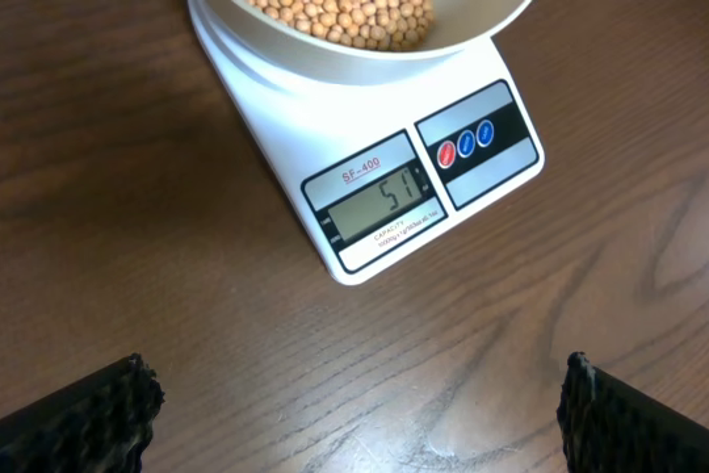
### Measure the display at [393, 192] for me, longest side. Tell me briefly.
Lengthwise, the display at [393, 192] comes in at around 0.051 m.

### What is the true 3D distance from the display at [393, 192] to the scale at [395, 155]? Tell me briefly.
The 3D distance between the display at [393, 192] and the scale at [395, 155] comes to 0.020 m.

### teleop here, will the display at [393, 192] fit between the pads at 0.03 m open? (Y/N)
Y.

